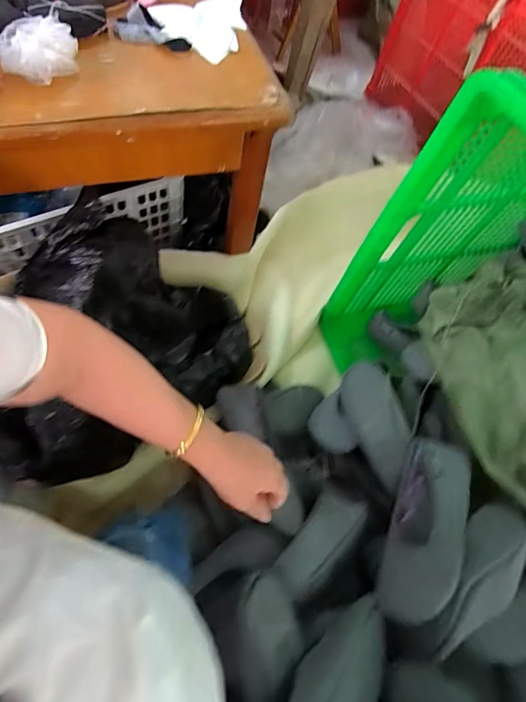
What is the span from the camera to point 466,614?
2.189ft

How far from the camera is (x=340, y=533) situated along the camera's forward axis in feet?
2.322

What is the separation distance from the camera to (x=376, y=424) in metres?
0.792

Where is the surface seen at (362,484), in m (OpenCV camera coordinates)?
(0.170, 0.209, 0.838)

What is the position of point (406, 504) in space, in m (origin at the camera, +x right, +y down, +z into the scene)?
(0.214, 0.211, 0.744)

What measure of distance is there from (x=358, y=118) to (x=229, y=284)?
27.02 inches

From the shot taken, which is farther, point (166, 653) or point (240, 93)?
point (240, 93)

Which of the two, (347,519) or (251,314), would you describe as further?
(251,314)

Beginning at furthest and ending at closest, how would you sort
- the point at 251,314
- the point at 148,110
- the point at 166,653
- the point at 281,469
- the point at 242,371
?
1. the point at 251,314
2. the point at 242,371
3. the point at 281,469
4. the point at 148,110
5. the point at 166,653

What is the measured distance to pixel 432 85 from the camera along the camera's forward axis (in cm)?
121.8

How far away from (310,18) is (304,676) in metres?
1.363

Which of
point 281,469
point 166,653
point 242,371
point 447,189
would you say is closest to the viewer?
point 166,653

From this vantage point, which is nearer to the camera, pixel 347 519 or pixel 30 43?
pixel 30 43

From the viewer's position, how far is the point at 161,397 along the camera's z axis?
43.0cm

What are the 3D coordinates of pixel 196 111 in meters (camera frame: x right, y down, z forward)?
(-0.084, -0.307, 0.442)

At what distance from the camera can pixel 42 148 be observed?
16.47 inches

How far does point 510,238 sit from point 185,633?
881mm

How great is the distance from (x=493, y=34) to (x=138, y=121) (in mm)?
1071

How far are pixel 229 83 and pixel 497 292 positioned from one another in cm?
65.8

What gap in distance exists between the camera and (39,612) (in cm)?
36.5

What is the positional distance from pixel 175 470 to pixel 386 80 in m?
1.402

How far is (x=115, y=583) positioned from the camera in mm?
395

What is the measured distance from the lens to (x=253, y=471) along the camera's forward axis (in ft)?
1.648
